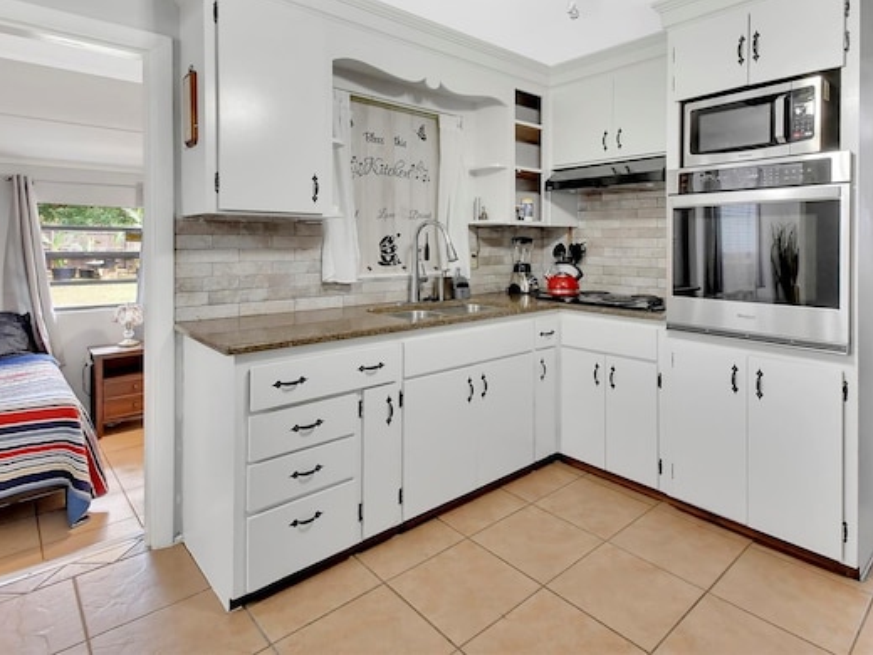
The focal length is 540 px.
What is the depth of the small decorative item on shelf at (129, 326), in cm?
473.8
